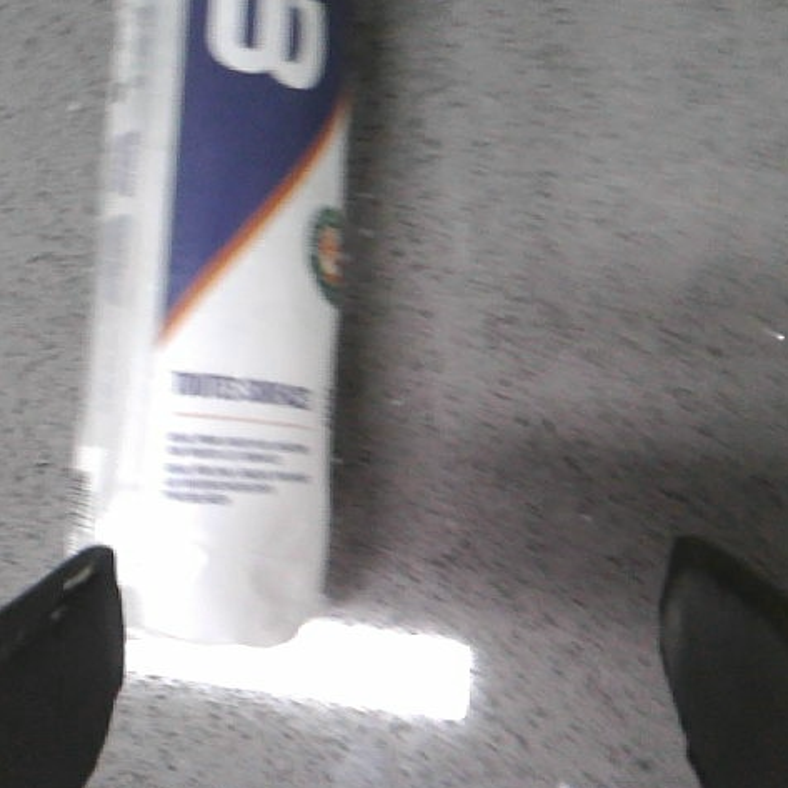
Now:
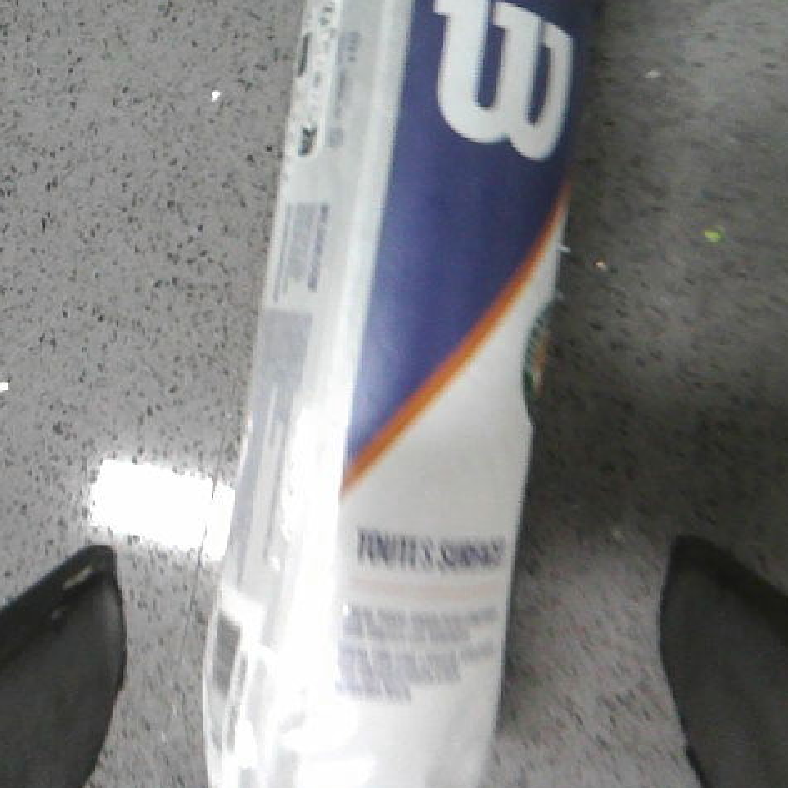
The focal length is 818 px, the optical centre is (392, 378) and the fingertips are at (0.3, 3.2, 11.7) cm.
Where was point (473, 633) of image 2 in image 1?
[287, 460]
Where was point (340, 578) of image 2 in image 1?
[160, 411]
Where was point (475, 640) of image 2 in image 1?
[289, 466]
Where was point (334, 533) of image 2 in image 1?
[153, 376]
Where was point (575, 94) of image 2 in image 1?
[336, 47]
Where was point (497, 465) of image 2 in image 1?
[292, 324]
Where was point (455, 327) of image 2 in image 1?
[242, 212]
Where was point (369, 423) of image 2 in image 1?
[174, 288]
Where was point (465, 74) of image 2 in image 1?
[232, 23]
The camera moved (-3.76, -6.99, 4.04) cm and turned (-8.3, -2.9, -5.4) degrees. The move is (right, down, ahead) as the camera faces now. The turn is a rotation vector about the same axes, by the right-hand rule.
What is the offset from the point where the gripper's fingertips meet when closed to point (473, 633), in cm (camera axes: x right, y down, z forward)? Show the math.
In image 1: (287, 460)
Lens distortion: small
With the camera's turn undone = (287, 460) rotated by (8.3, 2.9, 5.4) degrees = (328, 333)
Parallax in y = 333 - 633 = -300 px
Pixels from centre = 333 - 378 = -45 px
Depth = (focal length * move down - pixels from centre * move ahead) / parallax = (818 * (-6.99) - (-45) * 4.04) / (-300) = (-5717.82 - (-181.8)) / (-300) = -5536.02 / (-300) = 18.5 cm
Right of the camera = (x - centre x) * depth / focal length = (473 - 392) * 18.5 / 818 = 1.8 cm
Down from the camera = (y - centre y) * depth / focal length = (633 - 378) * 18.5 / 818 = 5.8 cm
From the fingertips = (right, down, depth) - fingertips = (1.8, 5.8, 18.5) - (0.3, 3.2, 11.7) = (1.5, 2.6, 6.8) cm
Between the fingers? no
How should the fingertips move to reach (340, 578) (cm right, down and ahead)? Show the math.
In image 1: (160, 411)
Lens distortion: small
With the camera's turn undone = (160, 411) rotated by (8.3, 2.9, 5.4) degrees = (206, 273)
Parallax in y = 273 - 578 = -305 px
Pixels from centre = 273 - 378 = -105 px
Depth = (focal length * move down - pixels from centre * move ahead) / parallax = (818 * (-6.99) - (-105) * 4.04) / (-305) = (-5717.82 - (-424.2)) / (-305) = -5293.62 / (-305) = 17.4 cm
Right of the camera = (x - centre x) * depth / focal length = (340 - 392) * 17.4 / 818 = -1.1 cm
Down from the camera = (y - centre y) * depth / focal length = (578 - 378) * 17.4 / 818 = 4.3 cm
From the fingertips = (right, down, depth) - fingertips = (-1.1, 4.3, 17.4) - (0.3, 3.2, 11.7) = (-1.4, 1.1, 5.7) cm
Between the fingers? no
